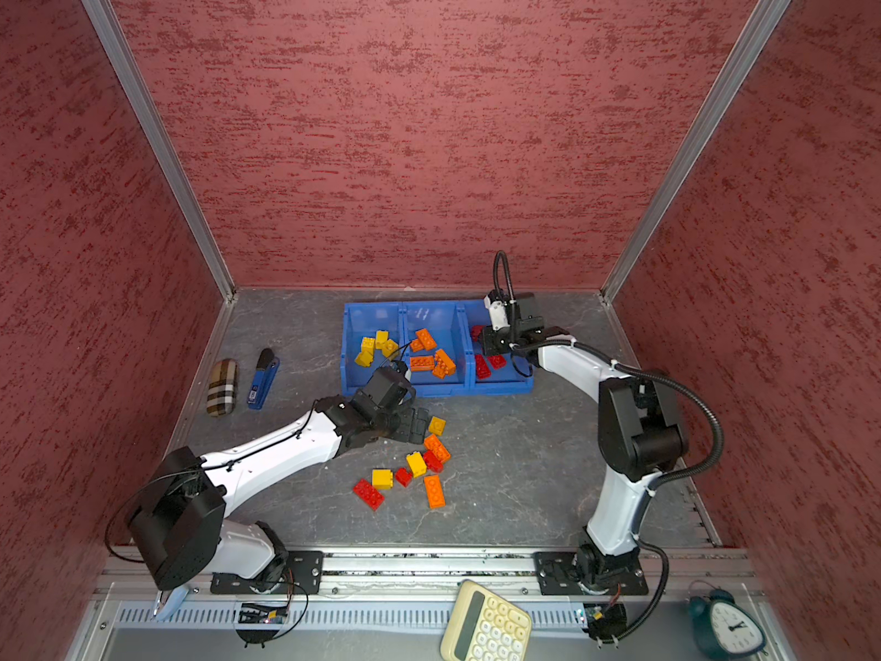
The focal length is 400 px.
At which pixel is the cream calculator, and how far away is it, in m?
(483, 624), 0.692 m
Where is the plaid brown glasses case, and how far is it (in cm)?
(223, 376), 100.1 cm
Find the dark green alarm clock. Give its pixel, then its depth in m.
(724, 628), 0.675 m
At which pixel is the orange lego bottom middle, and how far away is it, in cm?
(434, 487), 85.7 cm
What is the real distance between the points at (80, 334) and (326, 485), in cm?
54.5
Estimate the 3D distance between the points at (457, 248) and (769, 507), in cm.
86.3
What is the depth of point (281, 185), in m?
0.998
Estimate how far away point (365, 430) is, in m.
0.607
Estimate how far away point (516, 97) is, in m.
0.829
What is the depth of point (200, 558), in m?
0.452
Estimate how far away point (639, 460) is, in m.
0.515
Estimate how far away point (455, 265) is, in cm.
119.5
